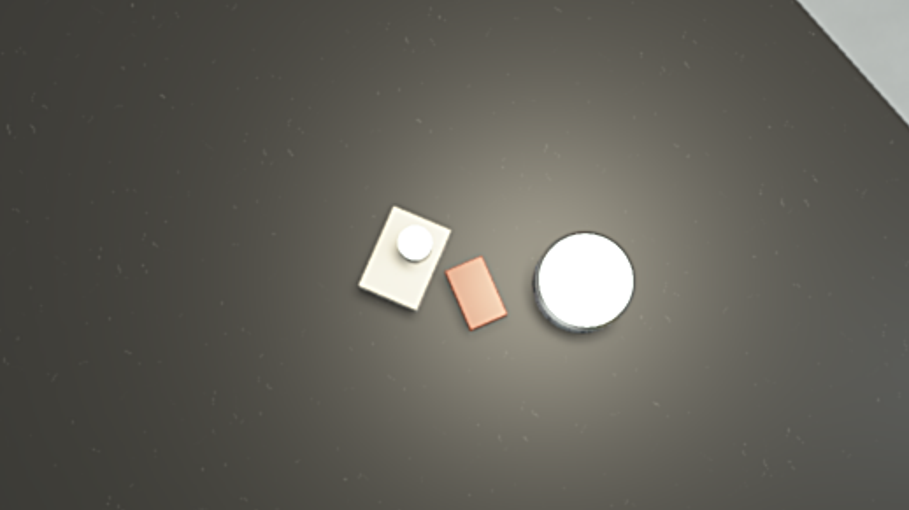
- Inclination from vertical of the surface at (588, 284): 90°
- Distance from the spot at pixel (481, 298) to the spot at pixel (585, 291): 8.8 centimetres
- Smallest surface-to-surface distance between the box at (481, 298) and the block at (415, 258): 0.9 centimetres
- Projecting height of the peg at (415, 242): 2.9 centimetres
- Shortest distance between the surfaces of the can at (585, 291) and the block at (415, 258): 7.9 centimetres
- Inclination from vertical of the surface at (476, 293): 90°
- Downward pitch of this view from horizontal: 81°
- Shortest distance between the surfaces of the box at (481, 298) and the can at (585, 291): 2.8 centimetres
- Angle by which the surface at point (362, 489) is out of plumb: 90°
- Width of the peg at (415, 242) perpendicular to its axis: 2.7 centimetres
